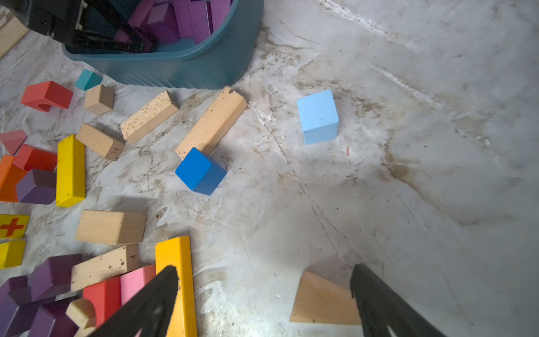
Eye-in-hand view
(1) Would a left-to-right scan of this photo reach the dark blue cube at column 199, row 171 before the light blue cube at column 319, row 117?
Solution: yes
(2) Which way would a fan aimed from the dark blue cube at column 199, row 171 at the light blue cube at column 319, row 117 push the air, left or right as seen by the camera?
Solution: right
